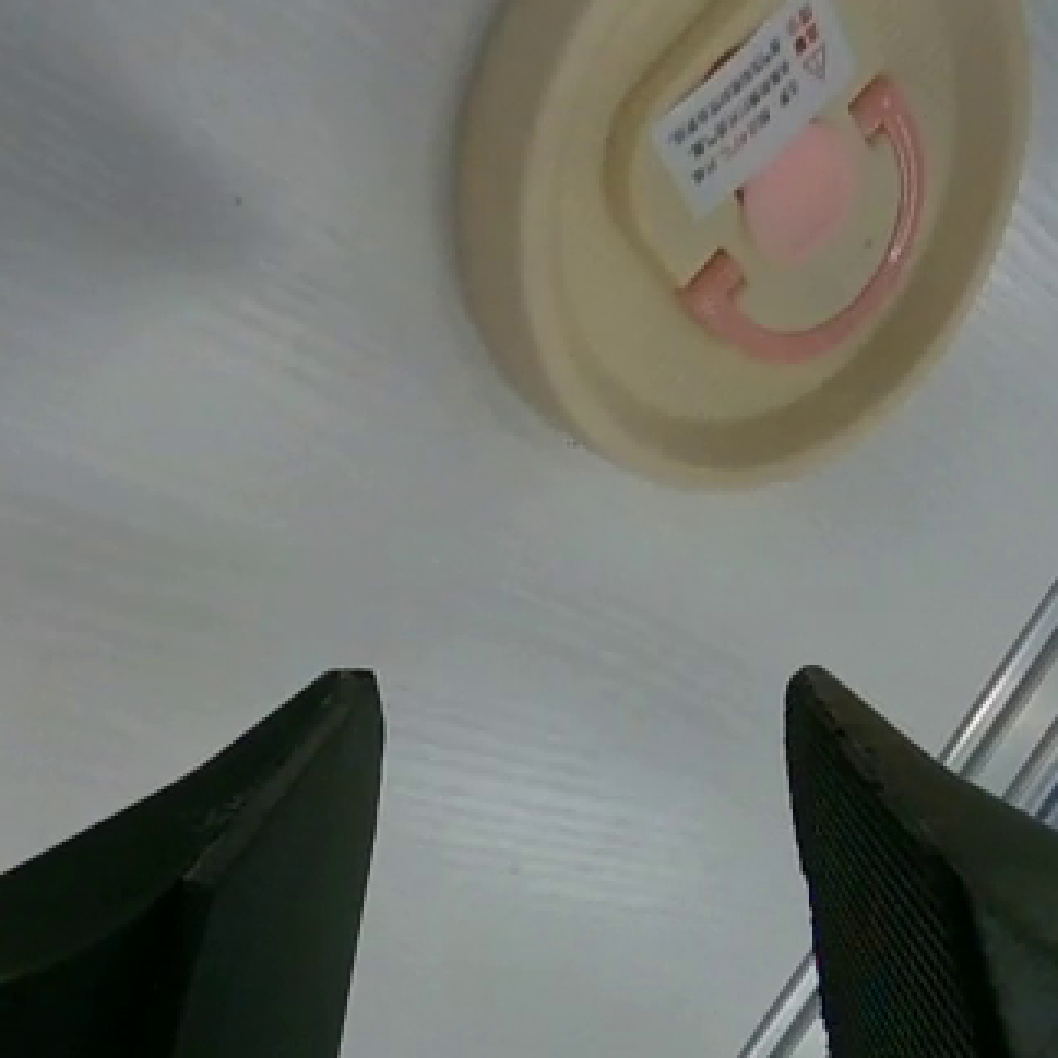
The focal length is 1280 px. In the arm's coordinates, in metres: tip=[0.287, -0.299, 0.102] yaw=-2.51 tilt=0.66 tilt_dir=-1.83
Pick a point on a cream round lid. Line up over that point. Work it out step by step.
Cream round lid: pixel (748, 132)
Where the gripper would land: (313, 449)
Gap right in the picture: about 0.074 m
Gap up in the picture: about 0.047 m
Picture right, in the arm's axes = (cos(yaw), sin(yaw)) = (cos(-2.51), sin(-2.51)) = (-0.807, -0.590)
Picture up, in the arm's axes = (-sin(yaw), cos(yaw)) = (0.590, -0.807)
Move = gap right * picture right + gap up * picture up = 0.074 * (-0.807, -0.590) + 0.047 * (0.590, -0.807) = (-0.032, -0.082) m
New position = tip + move = (0.287, -0.299) + (-0.032, -0.082) = (0.255, -0.381) m
Length of the move = sqrt((-0.032)^2 + (-0.082)^2) = 0.088 m
Lined up before moving (within 0.02 m)? 0.088 >= 0.02, so no
